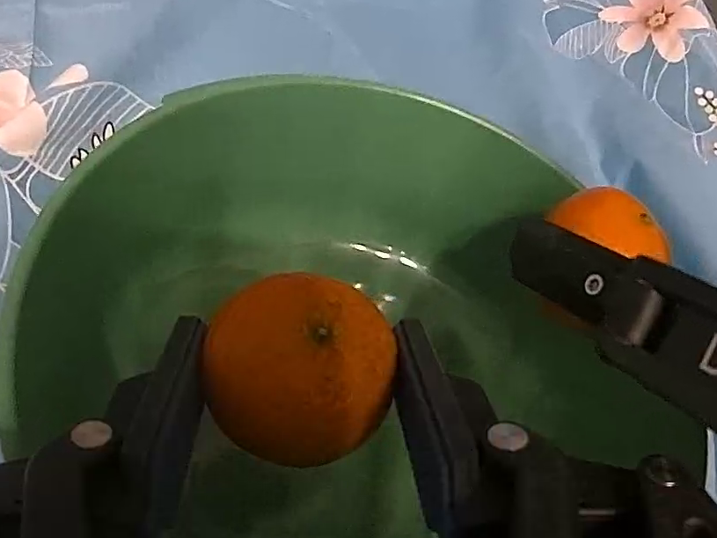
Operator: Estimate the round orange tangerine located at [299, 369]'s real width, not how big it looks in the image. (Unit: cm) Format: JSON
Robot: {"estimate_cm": 3.8}
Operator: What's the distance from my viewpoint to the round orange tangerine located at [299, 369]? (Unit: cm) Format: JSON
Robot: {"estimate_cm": 9.7}
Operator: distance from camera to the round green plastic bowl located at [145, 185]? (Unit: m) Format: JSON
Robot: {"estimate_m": 0.168}
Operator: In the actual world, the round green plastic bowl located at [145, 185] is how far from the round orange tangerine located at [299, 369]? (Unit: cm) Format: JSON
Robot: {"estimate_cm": 9.4}
